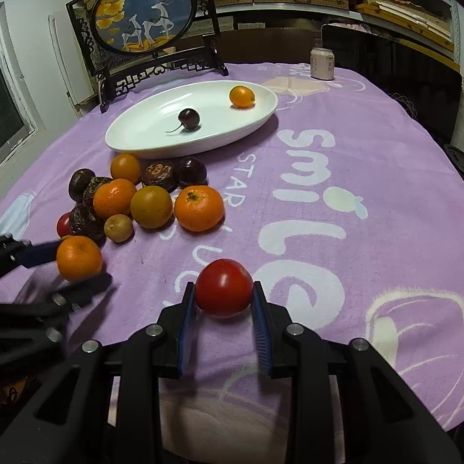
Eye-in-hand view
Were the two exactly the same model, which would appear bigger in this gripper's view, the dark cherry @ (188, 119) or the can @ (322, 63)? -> The dark cherry
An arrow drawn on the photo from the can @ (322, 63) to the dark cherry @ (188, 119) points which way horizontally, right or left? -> Left
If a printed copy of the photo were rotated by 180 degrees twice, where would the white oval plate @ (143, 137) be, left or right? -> Left
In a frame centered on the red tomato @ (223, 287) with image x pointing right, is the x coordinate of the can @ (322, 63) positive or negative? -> Positive
